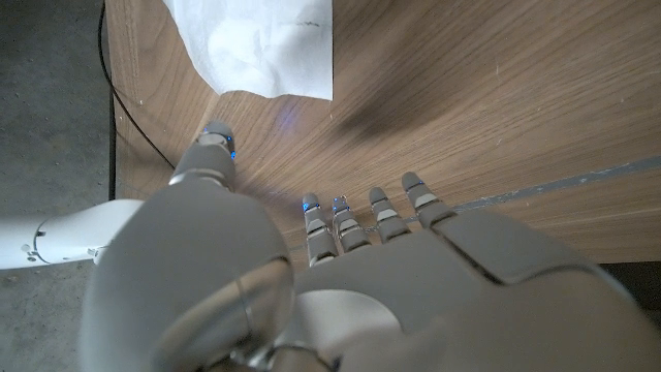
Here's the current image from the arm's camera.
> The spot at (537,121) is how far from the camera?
It's about 0.217 m away.
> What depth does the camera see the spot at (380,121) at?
0.256 m.
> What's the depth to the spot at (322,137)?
Roughly 0.296 m from the viewpoint.
